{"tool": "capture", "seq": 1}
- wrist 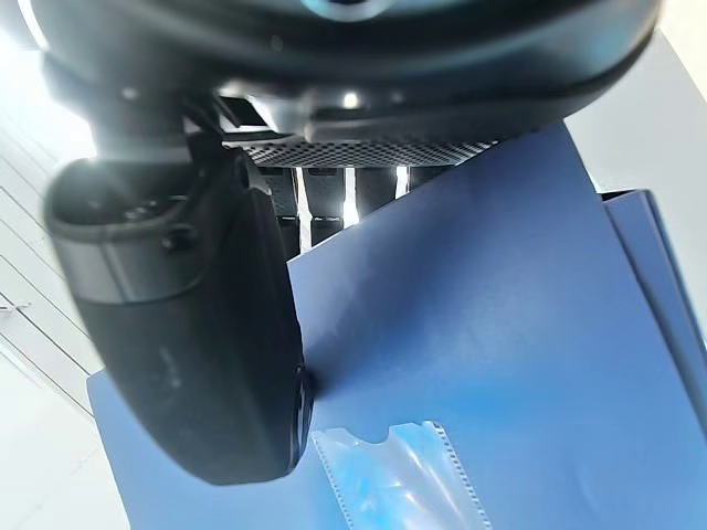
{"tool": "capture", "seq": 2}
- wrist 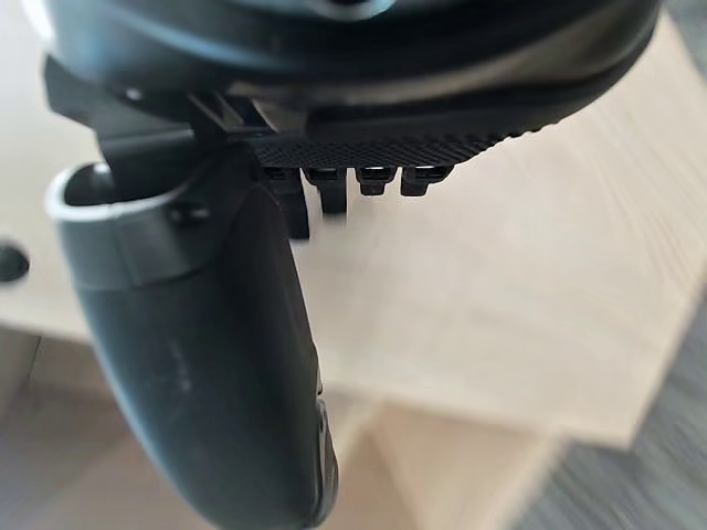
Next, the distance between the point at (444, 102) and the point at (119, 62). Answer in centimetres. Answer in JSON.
{"value_cm": 4.9}
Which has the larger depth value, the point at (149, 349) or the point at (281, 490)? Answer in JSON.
{"value": "point at (281, 490)"}
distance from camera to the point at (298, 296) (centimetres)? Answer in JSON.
{"value_cm": 7.8}
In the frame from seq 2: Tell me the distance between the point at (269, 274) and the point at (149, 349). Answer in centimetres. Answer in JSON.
{"value_cm": 2.2}
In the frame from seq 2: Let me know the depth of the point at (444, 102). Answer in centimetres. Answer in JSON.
{"value_cm": 5.7}
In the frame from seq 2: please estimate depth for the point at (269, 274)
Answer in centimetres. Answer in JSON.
{"value_cm": 6.3}
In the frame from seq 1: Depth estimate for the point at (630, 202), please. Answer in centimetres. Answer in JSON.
{"value_cm": 6.6}
